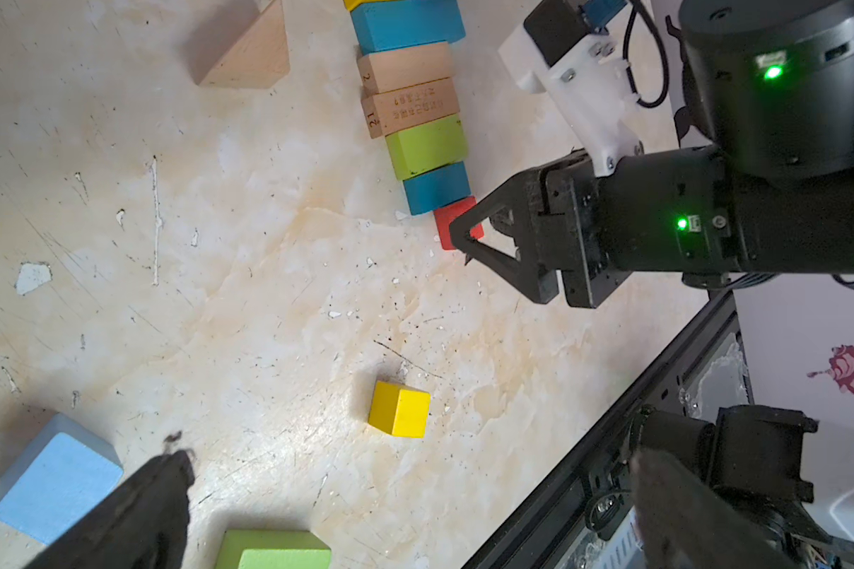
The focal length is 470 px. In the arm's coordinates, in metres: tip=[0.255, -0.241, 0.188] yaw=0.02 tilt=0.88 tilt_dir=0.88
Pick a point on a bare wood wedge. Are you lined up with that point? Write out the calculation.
Bare wood wedge: at (243, 51)
Going straight down, the gripper lands at: (181, 373)
Error right in the image ≈ 0.012 m
Error up in the image ≈ 0.147 m
Image right, in the arm's axes = (cos(yaw), sin(yaw)) = (cos(0.02), sin(0.02)) = (1.000, 0.020)
Image up, in the arm's axes = (-sin(yaw), cos(yaw)) = (-0.020, 1.000)
Move = error right * image right + error up * image up = 0.012 * (1.000, 0.020) + 0.147 * (-0.020, 1.000) = (0.009, 0.147) m
New position = tip + move = (0.255, -0.241) + (0.009, 0.147) = (0.264, -0.094) m
Length of the move = sqrt(0.009^2 + 0.147^2) = 0.147 m
Lined up (within 0.02 m)? 0.147 >= 0.02, so no
